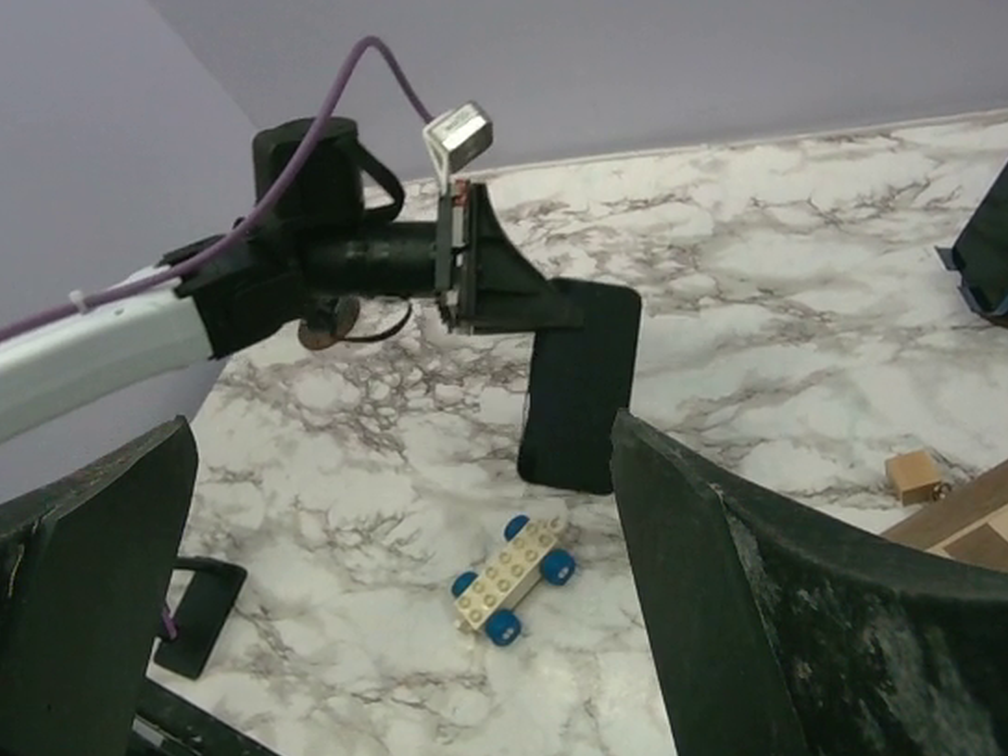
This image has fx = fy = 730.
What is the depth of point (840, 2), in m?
0.632
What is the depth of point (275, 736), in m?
0.624
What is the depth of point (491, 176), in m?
0.964
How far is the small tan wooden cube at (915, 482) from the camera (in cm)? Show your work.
Physical size: about 3.3 cm
Edges: (908, 453), (920, 501)
Apparent size = sqrt((920 - 908)^2 + (501 - 453)^2) = 49 px
Depth = focal length * physical size / apparent size = 730 * 3.3 / 49 = 49.2 cm
